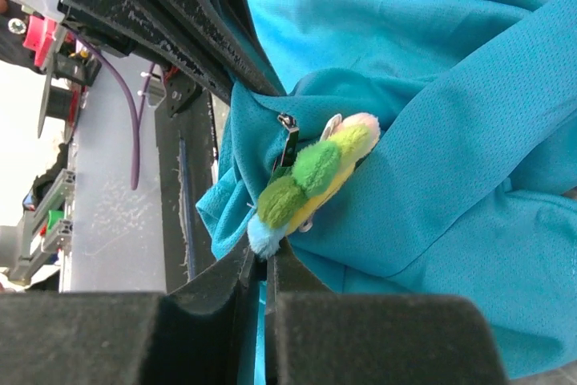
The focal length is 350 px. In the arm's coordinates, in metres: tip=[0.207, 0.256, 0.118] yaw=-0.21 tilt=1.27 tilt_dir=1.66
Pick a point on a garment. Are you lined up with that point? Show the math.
Garment: at (478, 76)
Where the gripper would land, going straight down: (301, 240)
Gap right in the picture ≈ 0.079 m
Gap up in the picture ≈ 0.068 m
Picture right, in the arm's axes = (cos(yaw), sin(yaw)) = (cos(-0.21), sin(-0.21)) = (0.978, -0.208)
Picture up, in the arm's axes = (-sin(yaw), cos(yaw)) = (0.208, 0.978)
Move = gap right * picture right + gap up * picture up = 0.079 * (0.978, -0.208) + 0.068 * (0.208, 0.978) = (0.091, 0.050) m
Target = tip + move = (0.207, 0.256) + (0.091, 0.050) = (0.298, 0.306) m
Length of the move = sqrt(0.091^2 + 0.050^2) = 0.104 m
Lined up (within 0.02 m)? 0.104 >= 0.02, so no
